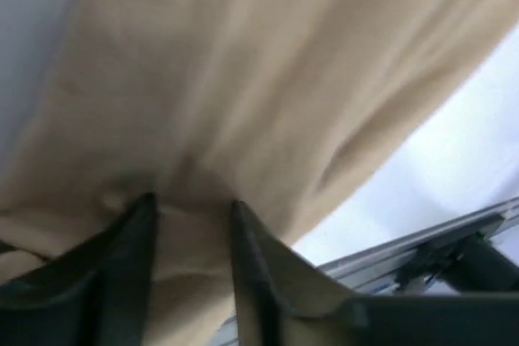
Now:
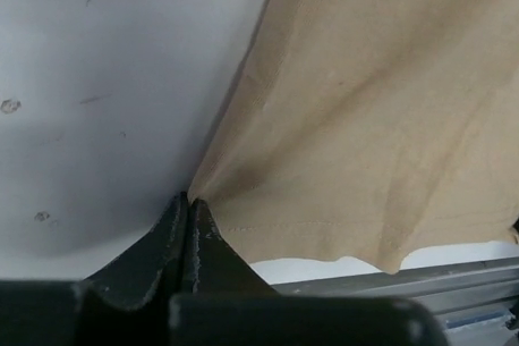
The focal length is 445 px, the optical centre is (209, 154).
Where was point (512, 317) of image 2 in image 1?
[399, 285]
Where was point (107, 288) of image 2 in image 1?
on the gripper
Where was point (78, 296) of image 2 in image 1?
on the gripper
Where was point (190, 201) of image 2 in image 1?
on the gripper
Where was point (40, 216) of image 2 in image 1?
out of view
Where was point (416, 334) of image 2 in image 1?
on the gripper
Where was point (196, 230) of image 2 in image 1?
on the gripper
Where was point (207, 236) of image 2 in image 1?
on the gripper
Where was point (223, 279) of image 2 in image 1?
on the gripper
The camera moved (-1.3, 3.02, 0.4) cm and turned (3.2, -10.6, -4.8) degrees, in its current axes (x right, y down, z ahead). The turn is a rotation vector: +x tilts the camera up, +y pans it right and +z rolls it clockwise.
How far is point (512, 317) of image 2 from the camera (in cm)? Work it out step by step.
Match in image 1: (399, 285)
Lens distortion: too large to triangulate
Depth by eye ≈ 38.9 cm
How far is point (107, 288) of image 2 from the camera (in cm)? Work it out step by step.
Match in image 1: it moves with the camera, so can't triangulate
Depth by eye ≈ 7.5 cm
